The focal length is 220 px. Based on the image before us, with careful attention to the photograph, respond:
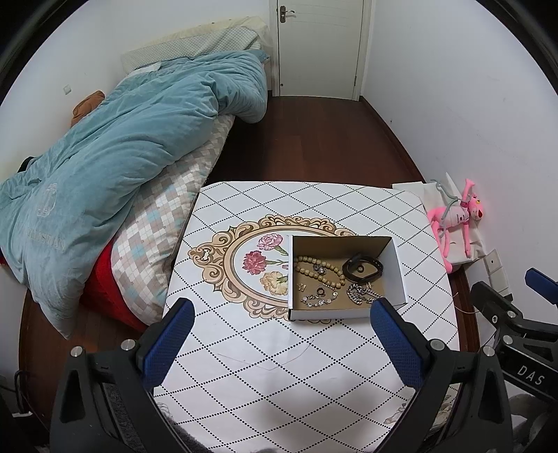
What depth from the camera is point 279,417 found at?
23.8 cm

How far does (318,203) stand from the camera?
46.4 centimetres

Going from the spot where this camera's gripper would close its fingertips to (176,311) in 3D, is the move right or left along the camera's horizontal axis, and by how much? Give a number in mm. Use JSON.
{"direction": "left", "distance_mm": 51}

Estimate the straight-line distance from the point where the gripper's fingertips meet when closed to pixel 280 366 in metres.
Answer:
0.227

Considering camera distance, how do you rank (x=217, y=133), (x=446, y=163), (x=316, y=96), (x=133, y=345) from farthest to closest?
(x=316, y=96) > (x=446, y=163) > (x=217, y=133) > (x=133, y=345)

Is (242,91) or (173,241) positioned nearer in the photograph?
(173,241)

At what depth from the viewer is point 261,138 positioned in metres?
1.401

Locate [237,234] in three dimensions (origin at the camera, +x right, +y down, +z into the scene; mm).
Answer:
(-88, -5, 422)

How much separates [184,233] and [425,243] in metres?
0.534

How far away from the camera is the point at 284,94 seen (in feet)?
6.237

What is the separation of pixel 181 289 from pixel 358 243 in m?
0.326

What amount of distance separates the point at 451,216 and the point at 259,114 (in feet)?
3.438

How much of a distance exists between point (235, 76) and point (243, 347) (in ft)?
3.936

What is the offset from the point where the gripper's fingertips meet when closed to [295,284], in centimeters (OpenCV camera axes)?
(2.4, 4.7, 23.0)

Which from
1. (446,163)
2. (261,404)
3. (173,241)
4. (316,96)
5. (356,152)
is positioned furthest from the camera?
(316,96)

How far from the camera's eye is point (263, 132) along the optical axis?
1448mm

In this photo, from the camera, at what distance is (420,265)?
0.373 meters

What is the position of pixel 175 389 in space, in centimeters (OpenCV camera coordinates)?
(-17.4, 25.2, 25.4)

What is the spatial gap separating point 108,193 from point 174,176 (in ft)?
0.671

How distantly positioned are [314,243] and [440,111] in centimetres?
111.9

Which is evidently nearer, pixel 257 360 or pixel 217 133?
pixel 257 360

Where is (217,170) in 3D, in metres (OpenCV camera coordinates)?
(-0.389, -0.403, 1.216)

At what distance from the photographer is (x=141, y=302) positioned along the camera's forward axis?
1.160ft

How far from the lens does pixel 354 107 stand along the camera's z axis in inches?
70.27

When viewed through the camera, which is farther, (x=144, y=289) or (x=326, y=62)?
(x=326, y=62)

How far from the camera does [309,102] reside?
1.816 meters

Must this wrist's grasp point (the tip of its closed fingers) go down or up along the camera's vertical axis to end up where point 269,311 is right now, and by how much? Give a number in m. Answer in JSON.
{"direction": "down", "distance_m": 0.088}
